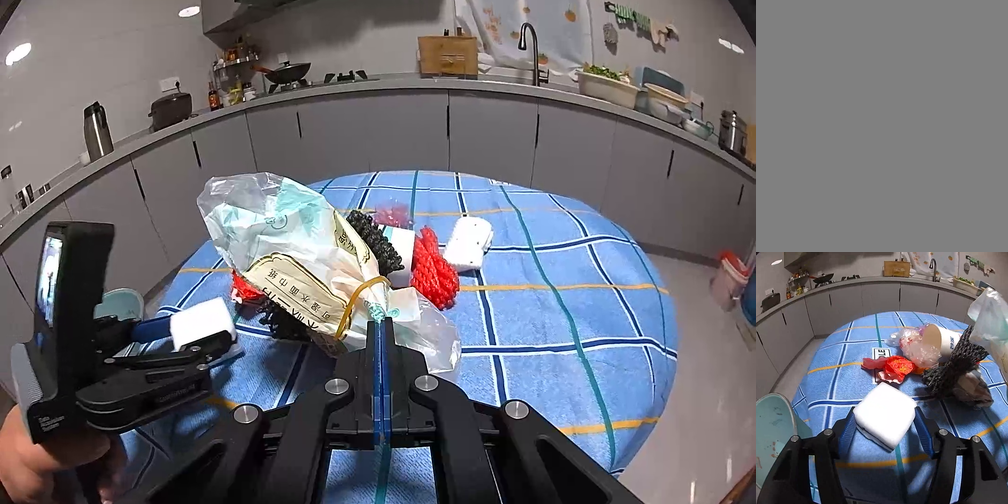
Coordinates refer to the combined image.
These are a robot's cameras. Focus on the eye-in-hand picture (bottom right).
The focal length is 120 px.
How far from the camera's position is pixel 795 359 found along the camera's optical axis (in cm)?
123.9

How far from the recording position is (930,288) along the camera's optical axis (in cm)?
95.7

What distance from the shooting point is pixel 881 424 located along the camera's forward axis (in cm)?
9.9

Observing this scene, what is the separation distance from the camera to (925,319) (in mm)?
391

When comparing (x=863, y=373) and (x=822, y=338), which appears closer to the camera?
(x=863, y=373)

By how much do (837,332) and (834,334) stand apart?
17 mm

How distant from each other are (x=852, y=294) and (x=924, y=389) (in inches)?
56.13

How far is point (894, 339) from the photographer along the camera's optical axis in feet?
0.795

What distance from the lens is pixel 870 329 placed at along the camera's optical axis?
1.011ft

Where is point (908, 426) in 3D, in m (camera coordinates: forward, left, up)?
(0.101, -0.024, -0.045)

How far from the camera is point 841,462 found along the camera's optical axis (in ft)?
0.319

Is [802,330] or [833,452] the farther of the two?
[802,330]

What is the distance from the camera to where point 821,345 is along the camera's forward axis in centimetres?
28.8

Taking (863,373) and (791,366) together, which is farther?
(791,366)

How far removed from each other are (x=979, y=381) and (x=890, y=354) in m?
0.172

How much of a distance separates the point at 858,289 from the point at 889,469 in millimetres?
1488

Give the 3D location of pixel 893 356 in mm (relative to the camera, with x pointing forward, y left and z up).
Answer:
(171, -16, 31)
